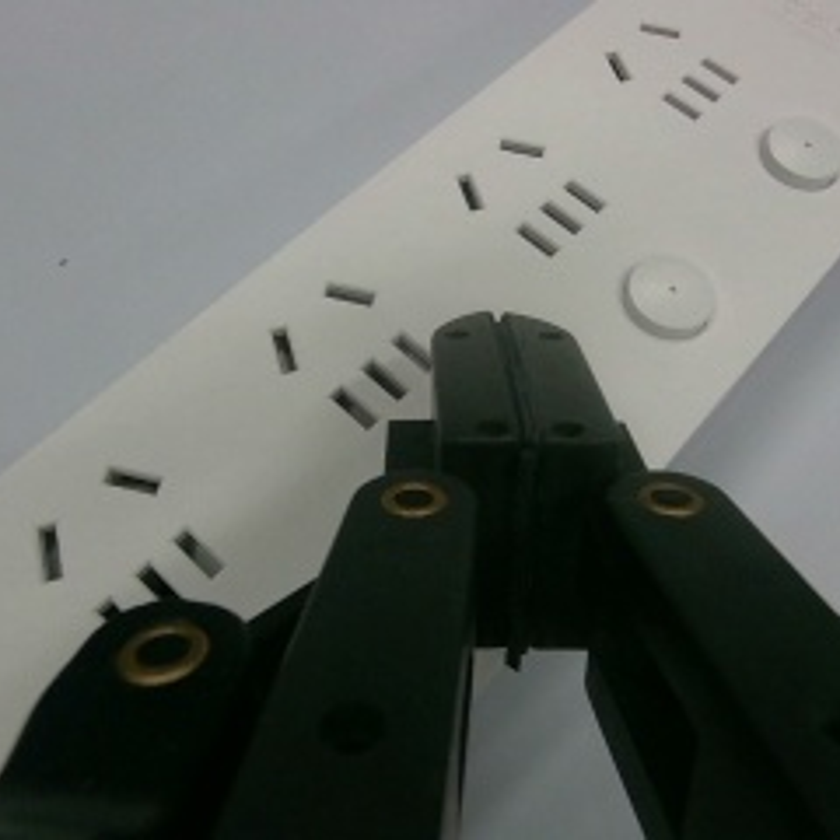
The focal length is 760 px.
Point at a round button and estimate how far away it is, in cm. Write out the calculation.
Pixel: (666, 295)
Edges: (624, 299), (715, 299)
Apparent size = 715 - 624 = 91 px
Actual size ≈ 1.5 cm
Distance = focal length × actual size / apparent size = 760 × 1.5 / 91 = 12.5 cm
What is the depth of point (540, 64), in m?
0.141
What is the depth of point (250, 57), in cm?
18.0
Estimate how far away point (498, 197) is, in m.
0.127
